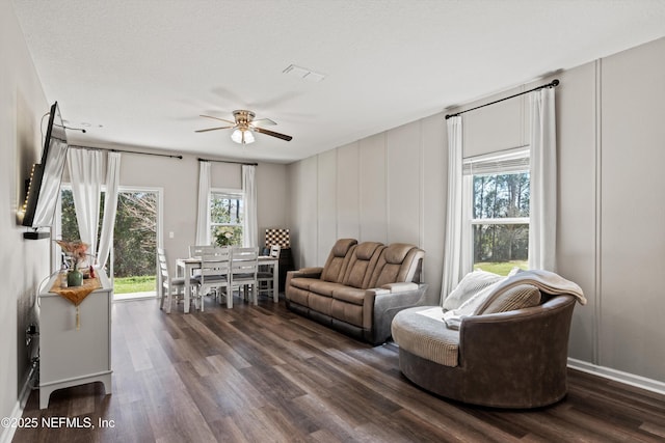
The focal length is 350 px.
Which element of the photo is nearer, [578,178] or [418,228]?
[578,178]

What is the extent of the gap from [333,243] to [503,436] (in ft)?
14.7

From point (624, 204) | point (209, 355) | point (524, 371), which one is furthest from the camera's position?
point (209, 355)

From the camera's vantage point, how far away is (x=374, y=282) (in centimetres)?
462

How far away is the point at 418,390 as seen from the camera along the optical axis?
2.75 metres

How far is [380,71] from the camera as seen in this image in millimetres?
3260

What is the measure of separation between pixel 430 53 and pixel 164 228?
562 cm

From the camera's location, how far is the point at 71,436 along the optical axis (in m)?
2.15

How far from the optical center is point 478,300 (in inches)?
120

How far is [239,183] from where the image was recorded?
24.3ft

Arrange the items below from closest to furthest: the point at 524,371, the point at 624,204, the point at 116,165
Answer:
1. the point at 524,371
2. the point at 624,204
3. the point at 116,165

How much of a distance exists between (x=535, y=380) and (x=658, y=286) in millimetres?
1282

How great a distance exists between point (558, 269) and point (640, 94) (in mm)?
1569

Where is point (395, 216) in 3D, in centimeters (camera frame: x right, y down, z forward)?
(90, -7, 502)

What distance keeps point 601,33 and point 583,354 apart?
2633 mm

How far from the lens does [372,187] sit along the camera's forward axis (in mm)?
5469

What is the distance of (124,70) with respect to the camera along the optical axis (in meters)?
3.21

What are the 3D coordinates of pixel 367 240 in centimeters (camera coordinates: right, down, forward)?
(55, 30, 555)

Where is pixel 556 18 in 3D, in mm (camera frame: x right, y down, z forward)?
(1549, -1409, 2416)

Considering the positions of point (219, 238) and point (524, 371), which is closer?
point (524, 371)

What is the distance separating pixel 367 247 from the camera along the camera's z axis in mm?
5035

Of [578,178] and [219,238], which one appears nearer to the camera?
[578,178]

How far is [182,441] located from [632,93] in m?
4.14
